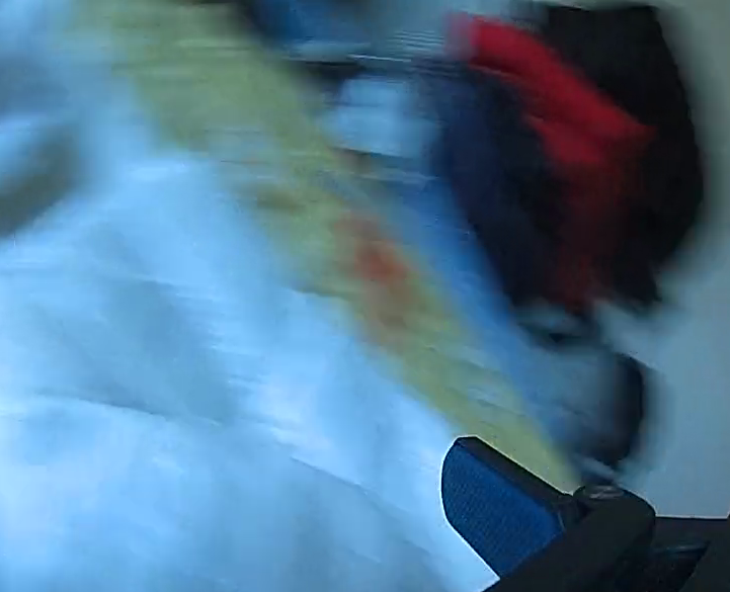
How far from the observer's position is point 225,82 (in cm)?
50.8

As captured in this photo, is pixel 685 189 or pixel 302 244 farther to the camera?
pixel 685 189

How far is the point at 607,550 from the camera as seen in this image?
8.8 cm

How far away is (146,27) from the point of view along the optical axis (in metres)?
0.42

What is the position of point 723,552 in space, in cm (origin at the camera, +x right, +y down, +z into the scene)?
(4.7, 3.2, 8.5)

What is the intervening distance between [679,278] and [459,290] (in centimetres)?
151.2

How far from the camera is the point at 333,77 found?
0.79 meters

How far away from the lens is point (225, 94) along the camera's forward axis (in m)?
0.50

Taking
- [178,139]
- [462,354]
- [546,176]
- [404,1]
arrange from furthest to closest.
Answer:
[404,1] > [546,176] > [462,354] > [178,139]

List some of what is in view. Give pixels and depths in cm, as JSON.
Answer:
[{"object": "white jacket", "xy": [27, 301], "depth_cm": 21.3}]

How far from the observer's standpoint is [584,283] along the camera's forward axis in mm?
1778

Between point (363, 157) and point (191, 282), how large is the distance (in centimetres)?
54.2

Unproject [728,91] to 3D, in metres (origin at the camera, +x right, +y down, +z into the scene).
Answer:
(1.130, -0.586, 2.064)

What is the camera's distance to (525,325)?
181.7 cm

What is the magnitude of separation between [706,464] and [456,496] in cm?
226.2

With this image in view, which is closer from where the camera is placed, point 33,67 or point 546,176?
point 33,67

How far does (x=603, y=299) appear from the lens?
6.015 feet

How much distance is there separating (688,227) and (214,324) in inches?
72.11
